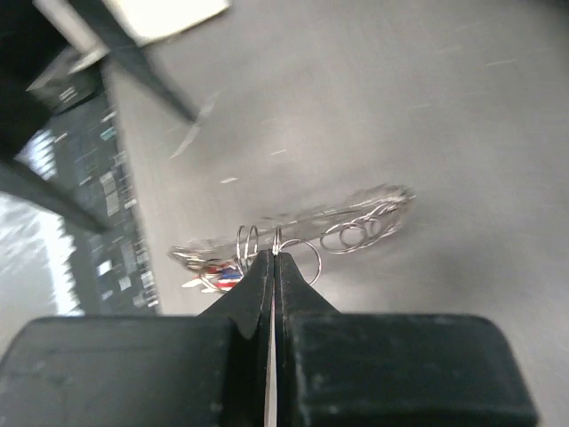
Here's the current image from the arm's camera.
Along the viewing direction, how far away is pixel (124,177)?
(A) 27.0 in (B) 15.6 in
B
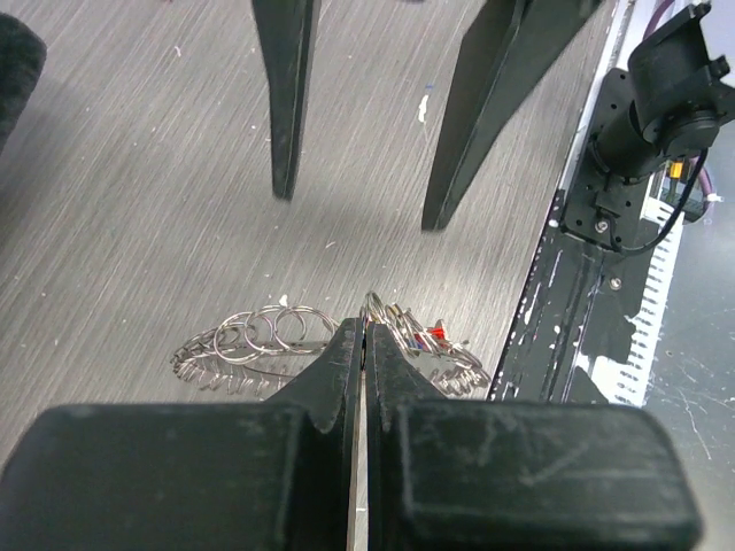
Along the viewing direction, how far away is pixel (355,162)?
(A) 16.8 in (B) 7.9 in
A
